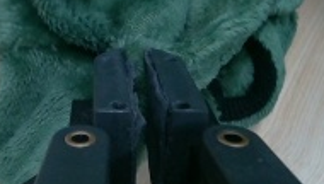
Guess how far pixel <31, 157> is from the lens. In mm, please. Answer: Looks like 99 mm.
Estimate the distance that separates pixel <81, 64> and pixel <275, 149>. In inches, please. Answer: roughly 4.6 in
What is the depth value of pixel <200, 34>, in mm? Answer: Maybe 126 mm.
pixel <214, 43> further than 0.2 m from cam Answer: nope
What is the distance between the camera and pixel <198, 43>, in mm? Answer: It's roughly 123 mm from the lens.
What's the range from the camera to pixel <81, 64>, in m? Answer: Its depth is about 0.112 m.
